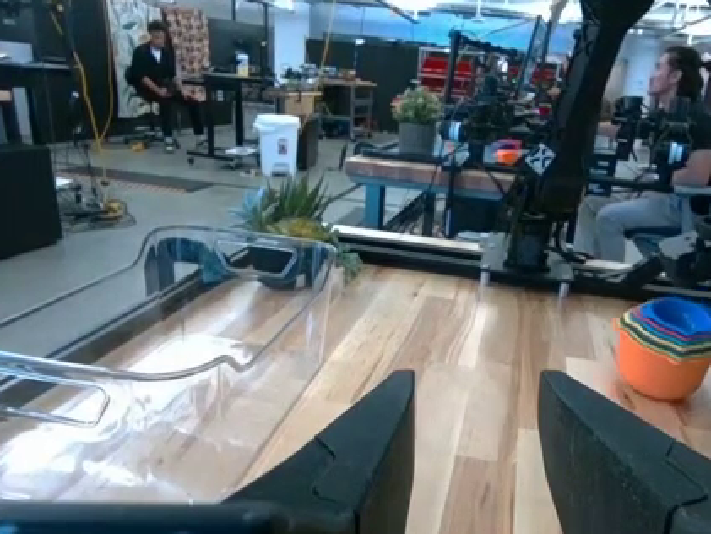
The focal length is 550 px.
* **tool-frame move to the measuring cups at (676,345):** right: 19.4 cm, down: 13.8 cm and forward: 32.8 cm
